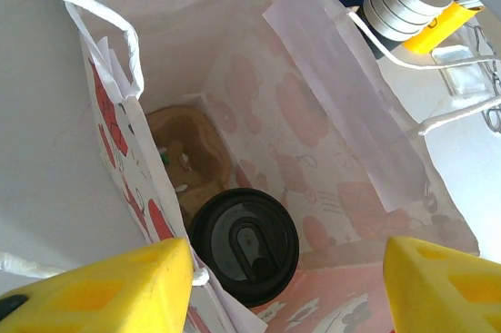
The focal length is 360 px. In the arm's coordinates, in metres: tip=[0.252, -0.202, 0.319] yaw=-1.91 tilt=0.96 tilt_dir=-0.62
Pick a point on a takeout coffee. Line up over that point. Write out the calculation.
Takeout coffee: pixel (245, 246)
Going straight down, the gripper lands at: (173, 287)
Offset right in the image ≈ 0.039 m
Offset up in the image ≈ 0.027 m
Image right, in the arm's axes = (cos(yaw), sin(yaw)) = (cos(-1.91), sin(-1.91)) = (-0.333, -0.943)
Image up, in the arm's axes = (-sin(yaw), cos(yaw)) = (0.943, -0.333)
Move = offset right × image right + offset up × image up = 0.039 × (-0.333, -0.943) + 0.027 × (0.943, -0.333) = (0.012, -0.046) m
Goal = tip + move = (0.252, -0.202) + (0.012, -0.046) = (0.264, -0.248) m
Distance to move = √(0.012² + (-0.046)²) = 0.048 m
Lined up before moving (within 0.02 m)? 0.048 ≥ 0.02, so no
